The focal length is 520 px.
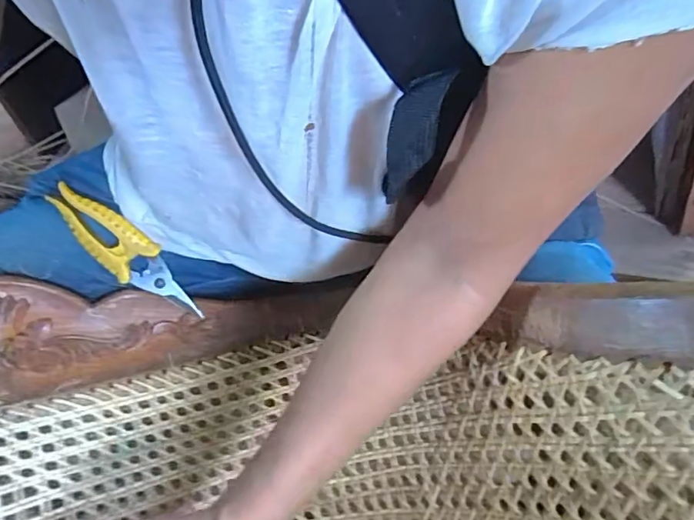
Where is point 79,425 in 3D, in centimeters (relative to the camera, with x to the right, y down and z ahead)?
(-22.4, 13.9, 43.3)

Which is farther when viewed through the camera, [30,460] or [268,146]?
[30,460]

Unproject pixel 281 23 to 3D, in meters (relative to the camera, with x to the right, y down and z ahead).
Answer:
(-0.031, -0.113, 0.247)

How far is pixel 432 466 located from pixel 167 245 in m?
0.295

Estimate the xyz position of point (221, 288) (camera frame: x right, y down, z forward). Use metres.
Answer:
(-0.125, 0.029, 0.515)

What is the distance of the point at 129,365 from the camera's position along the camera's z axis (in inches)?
18.48

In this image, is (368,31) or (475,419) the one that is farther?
(475,419)

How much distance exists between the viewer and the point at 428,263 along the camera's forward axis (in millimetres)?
316

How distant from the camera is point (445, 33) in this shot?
22.3 cm

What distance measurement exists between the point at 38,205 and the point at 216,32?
0.347 metres

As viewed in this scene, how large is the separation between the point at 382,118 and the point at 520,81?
0.279 ft

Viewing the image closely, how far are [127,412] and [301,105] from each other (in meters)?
0.329

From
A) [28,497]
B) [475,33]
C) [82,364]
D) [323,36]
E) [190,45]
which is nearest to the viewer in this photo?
[475,33]

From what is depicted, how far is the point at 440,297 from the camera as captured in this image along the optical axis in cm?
30.5

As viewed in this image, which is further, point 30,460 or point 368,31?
point 30,460

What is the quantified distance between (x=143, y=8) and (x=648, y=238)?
987 millimetres

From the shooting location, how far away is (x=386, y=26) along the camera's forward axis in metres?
0.234

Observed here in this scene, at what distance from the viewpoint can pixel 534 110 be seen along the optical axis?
0.221 meters

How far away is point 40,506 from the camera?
1.309 feet

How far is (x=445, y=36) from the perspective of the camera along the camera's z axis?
0.739ft

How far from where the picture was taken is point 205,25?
24.2cm

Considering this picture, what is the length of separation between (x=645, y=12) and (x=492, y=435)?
258 millimetres

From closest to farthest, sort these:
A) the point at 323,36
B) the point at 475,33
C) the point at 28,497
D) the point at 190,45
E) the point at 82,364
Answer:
the point at 475,33
the point at 323,36
the point at 190,45
the point at 28,497
the point at 82,364
